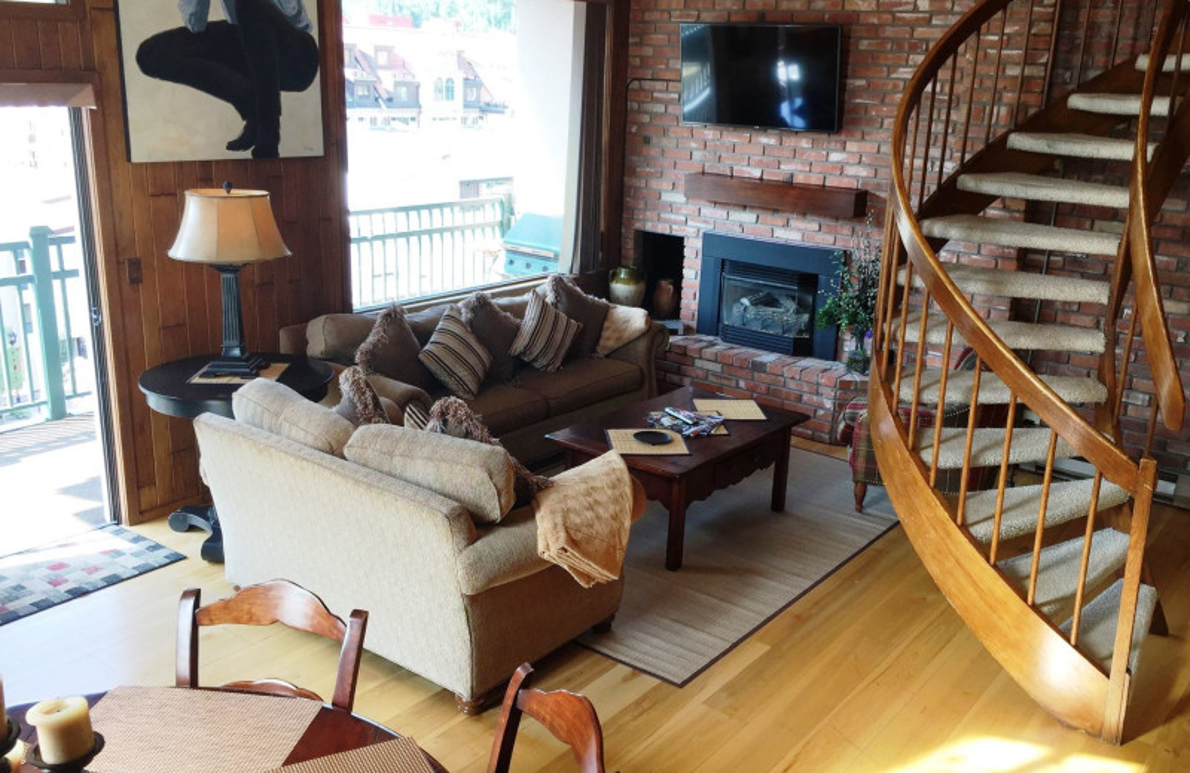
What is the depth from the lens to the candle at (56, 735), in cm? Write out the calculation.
Opposite edges: (27, 723), (92, 723)
True size across the view ~ 9.2 cm
Apparent size = 92 - 27 = 65 px
Focal length ~ 1080 px
Distance = focal length * true size / apparent size = 1080 * 9.2 / 65 = 152.9 cm
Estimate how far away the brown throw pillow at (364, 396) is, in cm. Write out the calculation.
Opposite edges: (357, 365), (357, 426)
True size across the view ~ 21.2 cm
Apparent size = 426 - 365 = 61 px
Distance = focal length * true size / apparent size = 1080 * 21.2 / 61 = 375.3 cm
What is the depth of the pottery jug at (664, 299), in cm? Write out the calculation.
Opposite edges: (667, 278), (664, 320)
True size across the view ~ 27.8 cm
Apparent size = sqrt((667 - 664)**2 + (320 - 278)**2) = 42 px
Distance = focal length * true size / apparent size = 1080 * 27.8 / 42 = 714.9 cm
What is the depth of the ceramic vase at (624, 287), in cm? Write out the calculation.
Opposite edges: (626, 266), (626, 306)
True size across the view ~ 26.1 cm
Apparent size = 306 - 266 = 40 px
Distance = focal length * true size / apparent size = 1080 * 26.1 / 40 = 704.7 cm
